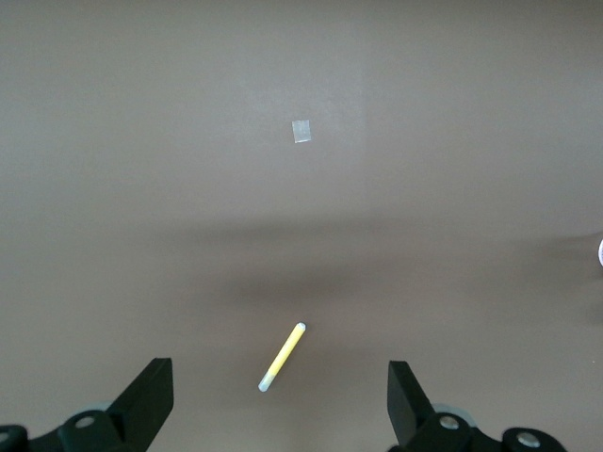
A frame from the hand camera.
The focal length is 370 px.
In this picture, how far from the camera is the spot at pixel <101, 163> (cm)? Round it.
approximately 53 centimeters

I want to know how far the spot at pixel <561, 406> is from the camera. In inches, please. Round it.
approximately 25 inches

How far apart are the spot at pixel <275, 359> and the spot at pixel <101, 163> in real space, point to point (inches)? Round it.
approximately 16 inches

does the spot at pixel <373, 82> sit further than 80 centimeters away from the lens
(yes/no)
no

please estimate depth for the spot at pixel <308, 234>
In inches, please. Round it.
approximately 22 inches

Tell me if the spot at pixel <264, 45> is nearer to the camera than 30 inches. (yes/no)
yes

